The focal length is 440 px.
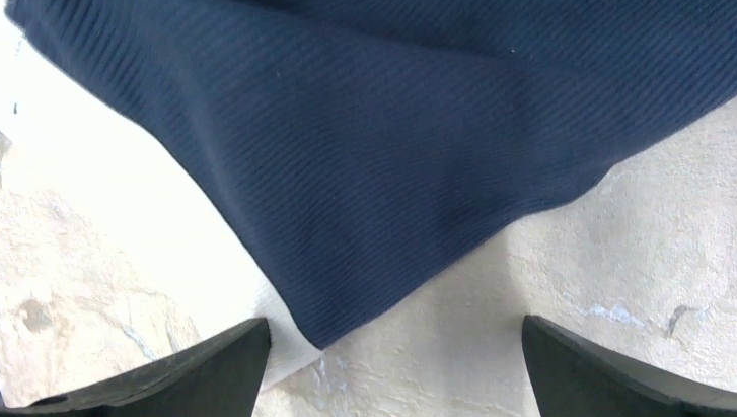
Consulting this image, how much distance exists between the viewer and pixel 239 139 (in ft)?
0.39

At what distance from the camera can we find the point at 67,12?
0.395 ft

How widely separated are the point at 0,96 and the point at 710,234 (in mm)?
240

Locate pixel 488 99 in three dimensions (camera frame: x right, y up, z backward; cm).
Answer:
(3.3, 3.0, -12.0)

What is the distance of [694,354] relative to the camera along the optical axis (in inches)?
5.67

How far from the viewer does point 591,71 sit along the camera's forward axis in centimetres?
12.0

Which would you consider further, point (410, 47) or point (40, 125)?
point (40, 125)

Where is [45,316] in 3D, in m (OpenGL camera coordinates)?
(-0.121, -0.040, -0.172)

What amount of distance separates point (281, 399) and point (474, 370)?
0.241 ft

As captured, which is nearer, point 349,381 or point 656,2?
point 656,2

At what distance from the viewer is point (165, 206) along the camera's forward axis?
0.513ft

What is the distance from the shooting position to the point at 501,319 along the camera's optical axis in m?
0.15

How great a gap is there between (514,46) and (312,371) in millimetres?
130

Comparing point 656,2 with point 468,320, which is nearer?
point 656,2

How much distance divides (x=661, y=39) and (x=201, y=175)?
0.457ft

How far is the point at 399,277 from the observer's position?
14.4cm

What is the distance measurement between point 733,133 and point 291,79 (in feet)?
0.44

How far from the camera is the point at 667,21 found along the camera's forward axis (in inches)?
4.63

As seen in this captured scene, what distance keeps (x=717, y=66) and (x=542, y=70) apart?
0.05m

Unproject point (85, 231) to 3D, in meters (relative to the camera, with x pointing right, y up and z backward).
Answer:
(-0.100, -0.008, -0.162)

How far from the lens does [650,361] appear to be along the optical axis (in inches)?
5.77
